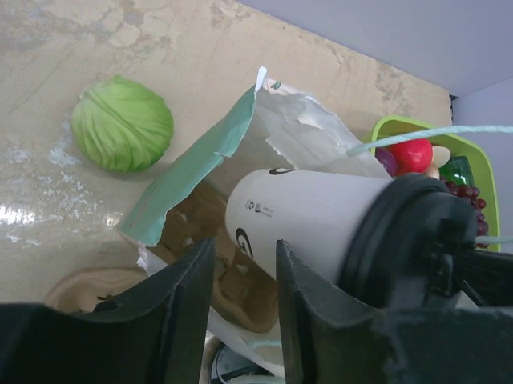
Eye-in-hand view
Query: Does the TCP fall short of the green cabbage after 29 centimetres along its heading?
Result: No.
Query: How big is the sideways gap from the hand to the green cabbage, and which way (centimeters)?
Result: 12.5 to the left
